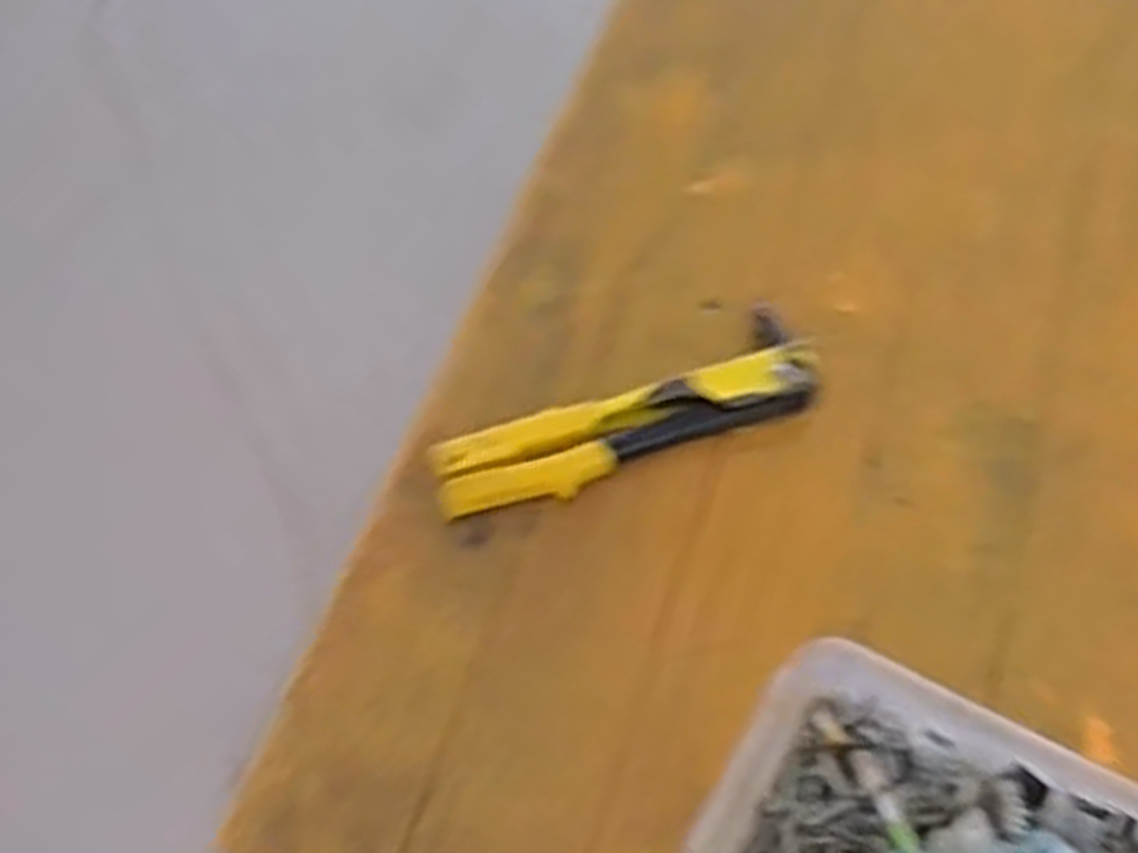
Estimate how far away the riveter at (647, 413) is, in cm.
81.2
